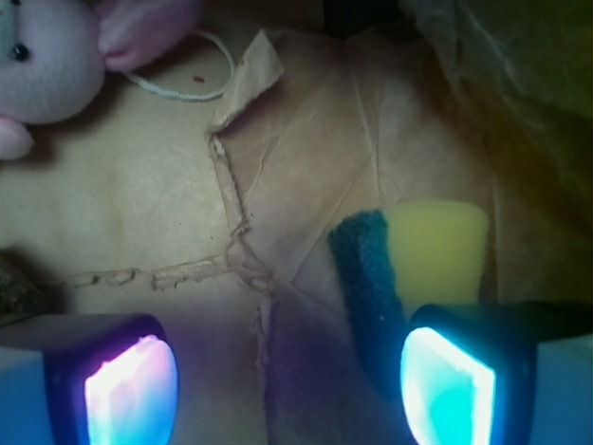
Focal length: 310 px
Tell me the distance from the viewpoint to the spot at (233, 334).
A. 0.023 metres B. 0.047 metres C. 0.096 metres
C.

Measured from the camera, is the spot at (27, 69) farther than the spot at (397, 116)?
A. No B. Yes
A.

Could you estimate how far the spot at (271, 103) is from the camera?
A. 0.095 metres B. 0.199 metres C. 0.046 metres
A.

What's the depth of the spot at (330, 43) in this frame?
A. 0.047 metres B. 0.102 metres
B.

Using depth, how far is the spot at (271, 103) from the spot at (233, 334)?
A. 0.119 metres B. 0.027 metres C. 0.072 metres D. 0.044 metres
C.

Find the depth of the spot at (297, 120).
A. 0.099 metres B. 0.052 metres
A.

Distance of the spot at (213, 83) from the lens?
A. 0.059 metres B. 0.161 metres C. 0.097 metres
C.

